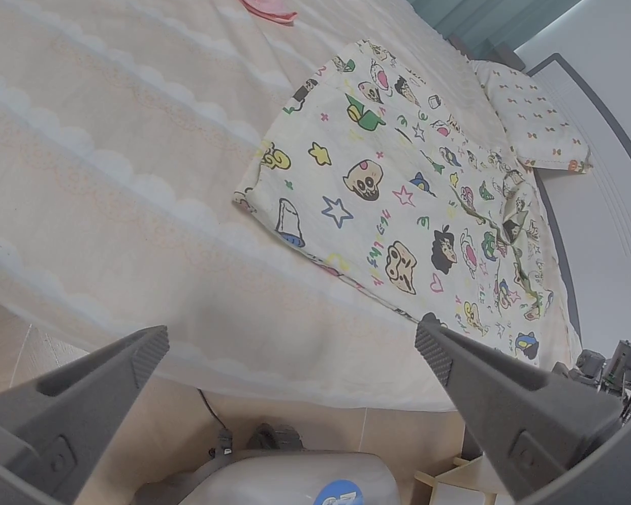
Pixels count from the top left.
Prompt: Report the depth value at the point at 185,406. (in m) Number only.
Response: 0.448

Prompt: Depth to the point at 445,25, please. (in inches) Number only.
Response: 45.1

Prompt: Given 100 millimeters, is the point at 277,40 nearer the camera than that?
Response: No

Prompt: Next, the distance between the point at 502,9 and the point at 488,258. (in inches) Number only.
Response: 69.7

